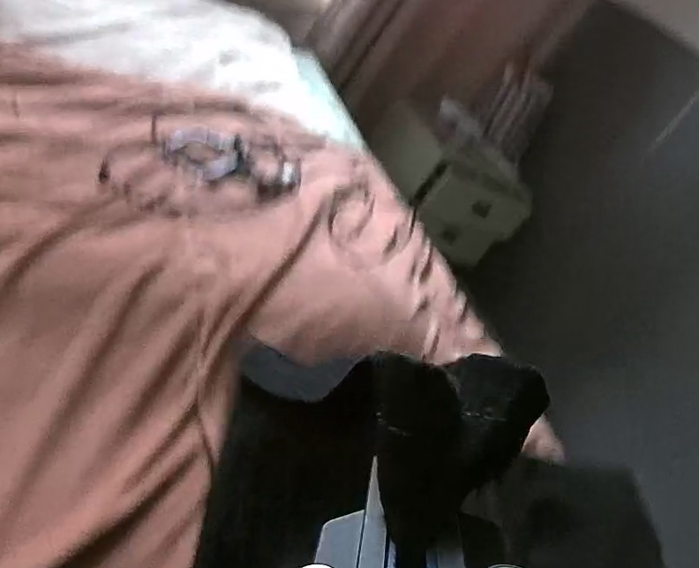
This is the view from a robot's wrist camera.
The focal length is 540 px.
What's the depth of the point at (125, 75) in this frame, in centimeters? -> 75.6
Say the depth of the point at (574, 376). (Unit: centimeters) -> 142.8
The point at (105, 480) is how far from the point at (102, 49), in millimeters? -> 719
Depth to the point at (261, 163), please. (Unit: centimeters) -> 76.2
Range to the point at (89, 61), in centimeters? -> 72.9
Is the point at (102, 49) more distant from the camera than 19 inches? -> yes
